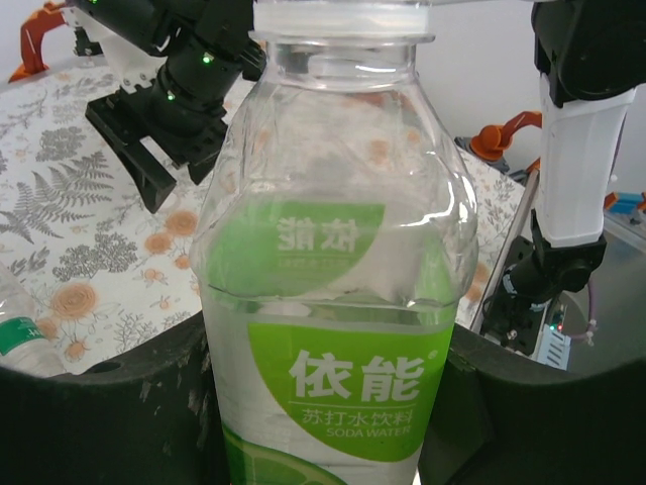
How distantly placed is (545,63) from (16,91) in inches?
25.83

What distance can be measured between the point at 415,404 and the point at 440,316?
2.1 centimetres

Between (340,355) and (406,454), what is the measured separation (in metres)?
0.04

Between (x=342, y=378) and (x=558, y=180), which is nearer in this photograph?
(x=342, y=378)

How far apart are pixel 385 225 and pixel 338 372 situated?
3.0cm

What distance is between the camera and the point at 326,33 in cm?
7.4

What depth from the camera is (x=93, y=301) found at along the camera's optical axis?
0.41 metres

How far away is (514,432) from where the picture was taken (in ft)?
0.20

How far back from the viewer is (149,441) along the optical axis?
0.215 feet

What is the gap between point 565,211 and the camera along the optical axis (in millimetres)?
405

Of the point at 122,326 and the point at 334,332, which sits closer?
the point at 334,332

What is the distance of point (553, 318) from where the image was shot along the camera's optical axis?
1.825 feet

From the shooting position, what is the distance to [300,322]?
0.07 meters

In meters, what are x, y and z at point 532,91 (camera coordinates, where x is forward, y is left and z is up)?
(0.687, -0.374, 0.266)

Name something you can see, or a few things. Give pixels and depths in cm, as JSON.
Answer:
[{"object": "green label", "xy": [348, 394], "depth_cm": 8.1}]

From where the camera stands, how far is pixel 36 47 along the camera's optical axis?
1.943 feet

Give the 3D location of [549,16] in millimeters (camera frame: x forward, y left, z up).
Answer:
(289, -170, 167)

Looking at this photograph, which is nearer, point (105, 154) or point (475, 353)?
point (475, 353)
